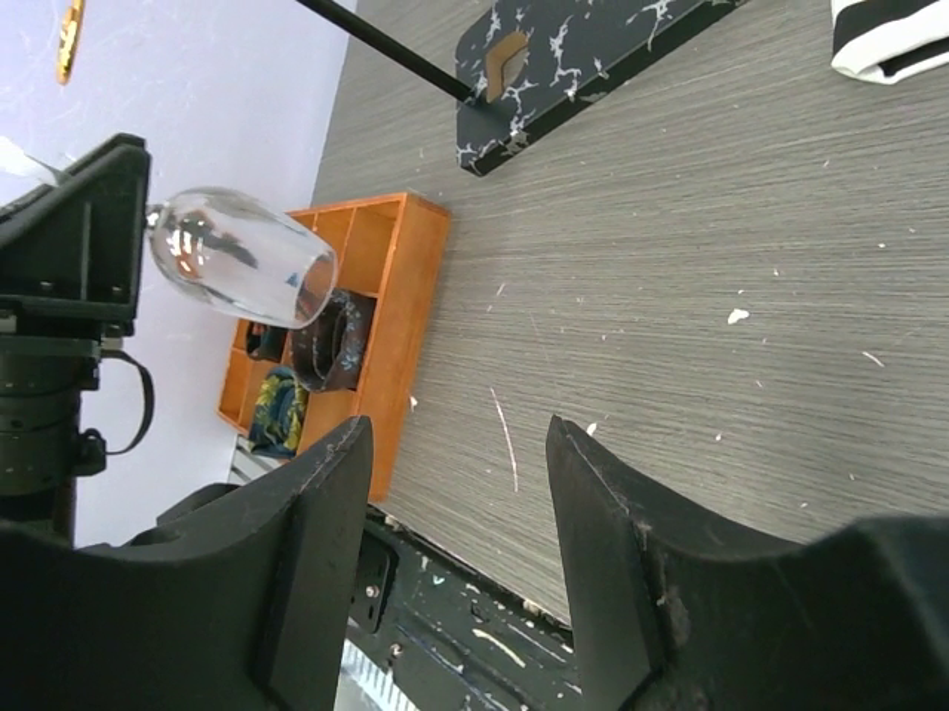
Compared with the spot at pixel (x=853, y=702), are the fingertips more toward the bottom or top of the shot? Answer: Top
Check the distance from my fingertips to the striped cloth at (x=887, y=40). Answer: Approx. 26.3 centimetres
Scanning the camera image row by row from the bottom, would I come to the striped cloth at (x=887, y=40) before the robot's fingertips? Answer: No
